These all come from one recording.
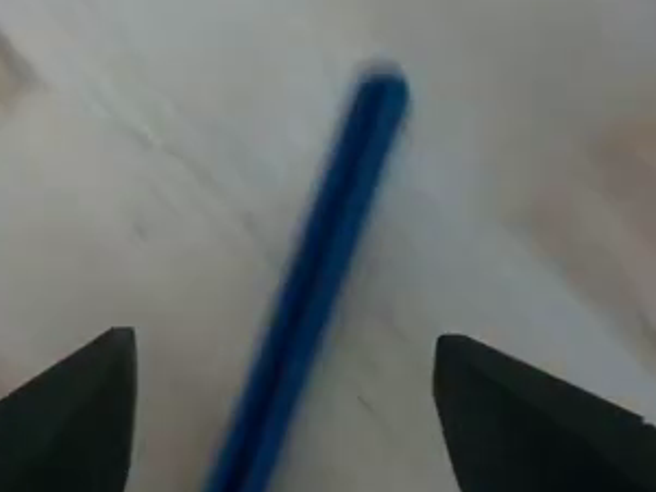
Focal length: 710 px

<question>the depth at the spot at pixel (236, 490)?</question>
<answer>It's roughly 12.9 cm from the lens.</answer>
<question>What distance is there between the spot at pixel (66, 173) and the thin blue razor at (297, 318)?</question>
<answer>~5.4 cm</answer>
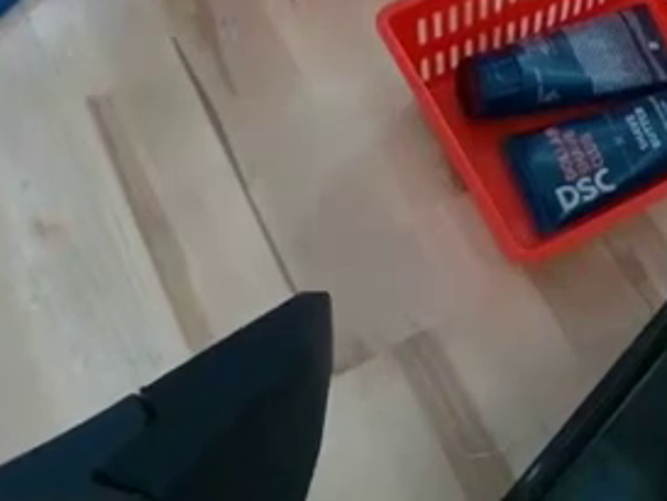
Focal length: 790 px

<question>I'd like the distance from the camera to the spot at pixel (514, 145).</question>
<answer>The spot at pixel (514, 145) sits about 32.8 cm away.</answer>
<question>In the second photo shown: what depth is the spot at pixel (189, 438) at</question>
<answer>Its depth is about 7.0 cm.</answer>
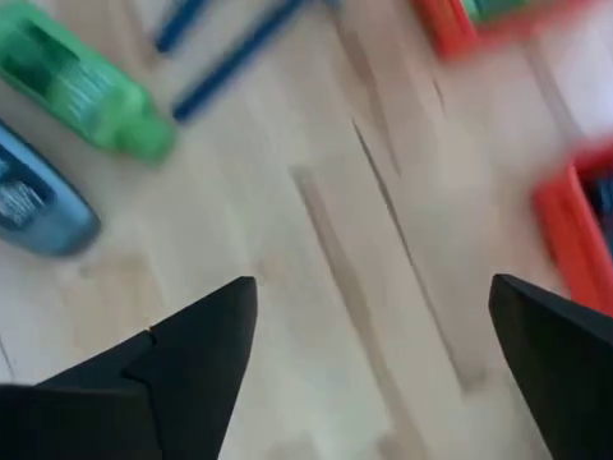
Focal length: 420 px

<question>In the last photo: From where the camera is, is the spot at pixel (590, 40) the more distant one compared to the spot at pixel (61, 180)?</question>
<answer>Yes.</answer>
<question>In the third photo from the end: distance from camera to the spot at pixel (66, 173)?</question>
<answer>I'd estimate 13.5 cm.</answer>
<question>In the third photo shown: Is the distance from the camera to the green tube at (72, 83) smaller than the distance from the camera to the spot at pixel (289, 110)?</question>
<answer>Yes.</answer>
